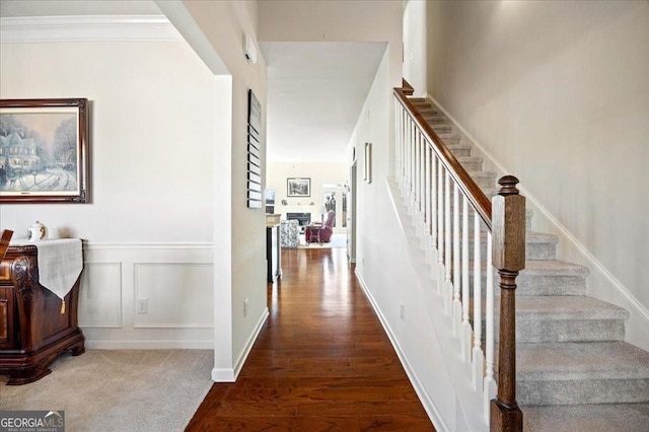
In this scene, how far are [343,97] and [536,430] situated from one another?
3756 millimetres

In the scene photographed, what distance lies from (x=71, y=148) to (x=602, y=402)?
375 cm

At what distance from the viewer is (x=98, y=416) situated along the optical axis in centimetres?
162

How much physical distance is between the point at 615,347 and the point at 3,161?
4.32m

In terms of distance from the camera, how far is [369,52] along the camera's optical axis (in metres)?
2.79

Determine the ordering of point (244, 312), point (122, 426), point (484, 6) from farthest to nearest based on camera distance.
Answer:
point (484, 6)
point (244, 312)
point (122, 426)

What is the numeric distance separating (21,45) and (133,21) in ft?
3.09

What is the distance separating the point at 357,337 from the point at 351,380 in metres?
0.68

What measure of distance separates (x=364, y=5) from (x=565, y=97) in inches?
71.0

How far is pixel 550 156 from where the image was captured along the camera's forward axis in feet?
7.04

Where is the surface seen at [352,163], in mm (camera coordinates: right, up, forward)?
(562, 1052, 5836)

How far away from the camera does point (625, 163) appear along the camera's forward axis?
1606mm

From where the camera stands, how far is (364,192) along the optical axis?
4133mm

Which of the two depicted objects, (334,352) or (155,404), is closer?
(155,404)

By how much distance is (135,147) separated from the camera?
2.39 m

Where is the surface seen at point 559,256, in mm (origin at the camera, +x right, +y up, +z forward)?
(1649, -281, 2035)

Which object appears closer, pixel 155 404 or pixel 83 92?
pixel 155 404

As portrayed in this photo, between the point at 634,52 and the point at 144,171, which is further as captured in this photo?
the point at 144,171

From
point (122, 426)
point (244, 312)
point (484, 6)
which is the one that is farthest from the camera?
point (484, 6)

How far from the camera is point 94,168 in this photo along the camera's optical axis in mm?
2389

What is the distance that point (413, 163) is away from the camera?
6.83 feet

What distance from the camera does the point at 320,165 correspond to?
1140 centimetres

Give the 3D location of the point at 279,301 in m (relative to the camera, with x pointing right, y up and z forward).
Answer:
(-0.56, -1.06, 3.59)
